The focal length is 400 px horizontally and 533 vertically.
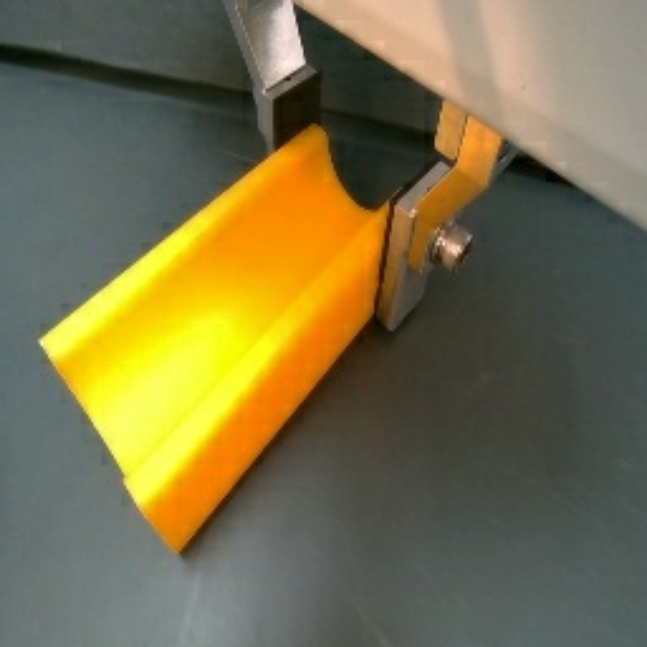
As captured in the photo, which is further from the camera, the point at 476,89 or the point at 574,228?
the point at 574,228

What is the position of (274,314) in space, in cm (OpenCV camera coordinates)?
(-1.1, -0.2, 10.9)

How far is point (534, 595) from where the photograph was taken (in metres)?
0.10

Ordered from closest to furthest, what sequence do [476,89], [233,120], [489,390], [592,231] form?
[476,89], [489,390], [592,231], [233,120]

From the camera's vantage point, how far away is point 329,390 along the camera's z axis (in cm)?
12.9

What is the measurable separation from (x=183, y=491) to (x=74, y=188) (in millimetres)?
134

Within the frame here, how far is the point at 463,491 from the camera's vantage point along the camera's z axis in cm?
11.5

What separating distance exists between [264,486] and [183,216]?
0.09 meters

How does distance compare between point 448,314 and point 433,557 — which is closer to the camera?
point 433,557

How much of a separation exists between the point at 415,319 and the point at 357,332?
0.089ft

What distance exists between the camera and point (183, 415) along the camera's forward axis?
0.317 feet

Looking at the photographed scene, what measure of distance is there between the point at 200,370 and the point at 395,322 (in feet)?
0.21

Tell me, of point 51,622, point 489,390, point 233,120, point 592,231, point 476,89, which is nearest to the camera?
point 476,89

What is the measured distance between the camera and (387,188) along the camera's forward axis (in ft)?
0.58

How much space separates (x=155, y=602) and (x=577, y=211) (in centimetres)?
19.4

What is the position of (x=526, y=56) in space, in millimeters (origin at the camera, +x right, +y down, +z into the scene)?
(31, -29, 57)

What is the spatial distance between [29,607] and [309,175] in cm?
12.1

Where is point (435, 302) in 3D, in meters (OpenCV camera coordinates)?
(0.044, -0.007, 0.147)

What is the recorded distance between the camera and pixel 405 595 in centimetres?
10.2

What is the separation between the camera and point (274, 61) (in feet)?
0.41

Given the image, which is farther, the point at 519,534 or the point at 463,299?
the point at 463,299

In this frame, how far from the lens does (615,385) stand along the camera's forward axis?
0.433 ft

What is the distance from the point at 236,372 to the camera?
0.303 feet
